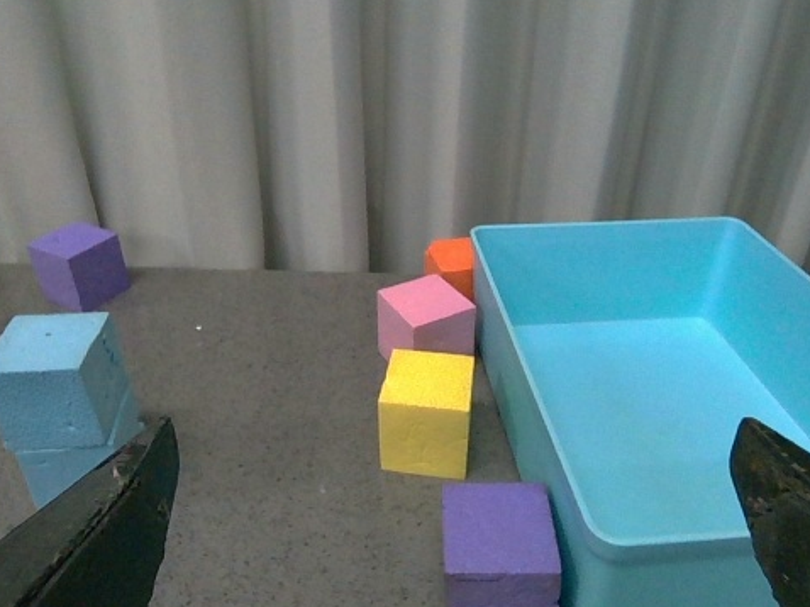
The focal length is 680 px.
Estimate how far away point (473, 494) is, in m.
0.369
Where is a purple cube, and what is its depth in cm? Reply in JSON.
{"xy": [504, 563], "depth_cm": 33.2}
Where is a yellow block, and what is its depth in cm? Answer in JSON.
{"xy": [424, 404], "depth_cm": 42.9}
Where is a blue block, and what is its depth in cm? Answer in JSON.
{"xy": [55, 378], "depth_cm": 37.0}
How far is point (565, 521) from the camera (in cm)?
34.3
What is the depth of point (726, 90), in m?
0.603
